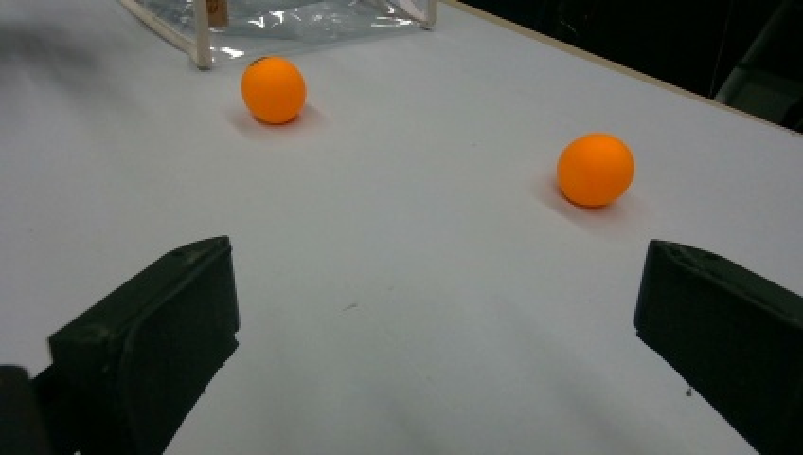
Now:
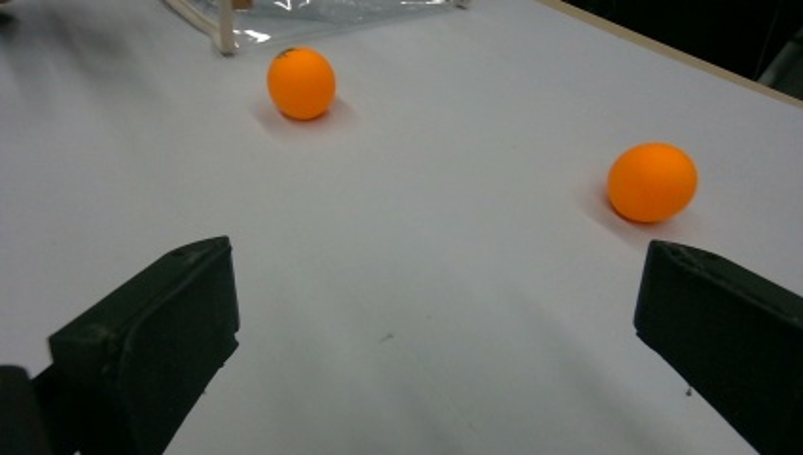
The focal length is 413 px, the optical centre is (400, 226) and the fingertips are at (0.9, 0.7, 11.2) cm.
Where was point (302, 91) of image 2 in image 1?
[274, 97]
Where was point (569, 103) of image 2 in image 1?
[524, 108]
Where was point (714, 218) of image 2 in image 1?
[651, 200]
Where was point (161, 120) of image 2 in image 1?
[139, 126]
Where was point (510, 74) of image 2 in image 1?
[471, 85]
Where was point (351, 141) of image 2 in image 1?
[321, 142]
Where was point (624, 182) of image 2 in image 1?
[571, 171]
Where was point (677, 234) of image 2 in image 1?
[622, 216]
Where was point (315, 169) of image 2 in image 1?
[287, 167]
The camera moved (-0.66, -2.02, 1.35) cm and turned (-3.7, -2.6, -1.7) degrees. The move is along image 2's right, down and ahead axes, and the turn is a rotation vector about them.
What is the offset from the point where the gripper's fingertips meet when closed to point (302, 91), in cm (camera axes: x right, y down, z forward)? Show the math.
Same point in image 1: (274, 97)
Lens distortion: small
Corrected for the turn = (274, 97) rotated by (3.7, 2.6, 1.7) degrees = (296, 65)
Shift in y = 65 − 91 = -26 px
Pixels from centre = 65 − 226 = -161 px
Depth = (focal length × move down − pixels from centre × move ahead) ÷ shift = (413 × (-2.02) − (-161) × 1.35) ÷ (-26) = (-834.26 − (-217.35)) ÷ (-26) = -616.91 ÷ (-26) = 23.7 cm
Right of the camera = (x − centre x) × depth ÷ focal length = (302 − 400) × 23.7 ÷ 413 = -5.6 cm
Down from the camera = (y − centre y) × depth ÷ focal length = (91 − 226) × 23.7 ÷ 413 = -7.7 cm
From the fingertips = (right, down, depth) − fingertips = (-5.6, -7.7, 23.7) − (0.9, 0.7, 11.2) = (-6.5, -8.4, 12.5) cm
If I closed now, would that point be between the fingertips? no
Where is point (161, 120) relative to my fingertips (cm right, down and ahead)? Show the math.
Same point in image 1: (139, 126)
Lens distortion: small
Corrected for the turn = (139, 126) rotated by (3.7, 2.6, 1.7) degrees = (163, 93)
Shift in y = 93 − 120 = -27 px
Pixels from centre = 93 − 226 = -133 px
Depth = (focal length × move down − pixels from centre × move ahead) ÷ shift = (413 × (-2.02) − (-133) × 1.35) ÷ (-27) = (-834.26 − (-179.55)) ÷ (-27) = -654.71 ÷ (-27) = 24.2 cm
Right of the camera = (x − centre x) × depth ÷ focal length = (161 − 400) × 24.2 ÷ 413 = -14.0 cm
Down from the camera = (y − centre y) × depth ÷ focal length = (120 − 226) × 24.2 ÷ 413 = -6.2 cm
From the fingertips = (right, down, depth) − fingertips = (-14.0, -6.2, 24.2) − (0.9, 0.7, 11.2) = (-14.9, -6.9, 13.0) cm
If I closed now, would that point be between the fingertips? no
